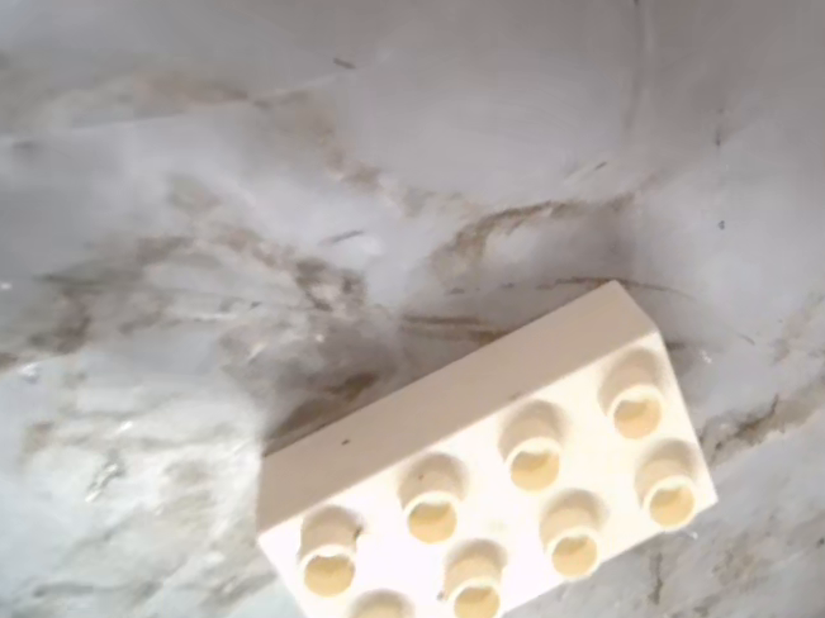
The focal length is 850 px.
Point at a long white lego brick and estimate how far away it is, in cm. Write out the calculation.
Location: (468, 497)
Opposite edges: (288, 587), (678, 389)
Size in the image = √((678 - 288)² + (587 - 389)²) = 437 px
Real size ≈ 6.0 cm
Distance from the camera = focal length × real size / size in the image = 850 × 6.0 / 437 = 11.7 cm
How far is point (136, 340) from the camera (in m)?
0.128
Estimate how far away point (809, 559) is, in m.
0.168
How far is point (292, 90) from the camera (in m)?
0.120
